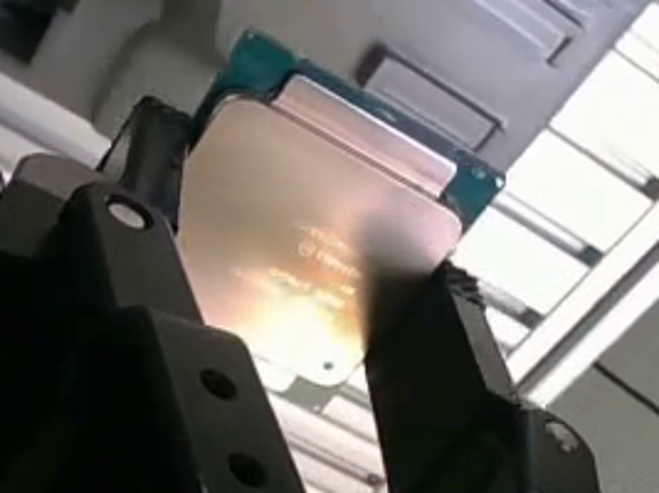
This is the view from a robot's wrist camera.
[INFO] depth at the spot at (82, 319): 9.2 cm
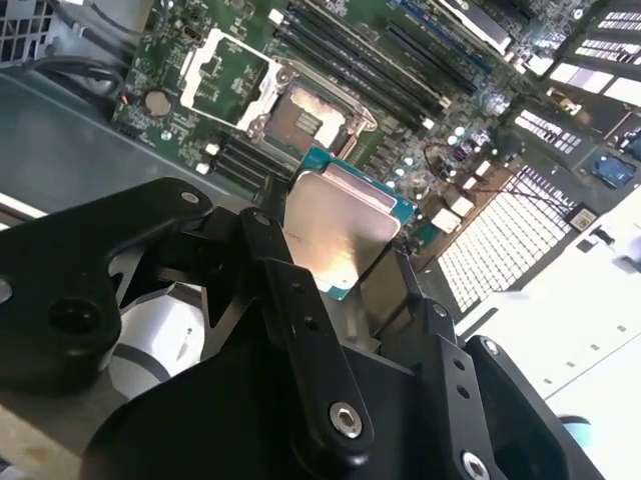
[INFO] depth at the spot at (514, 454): 9.0 cm
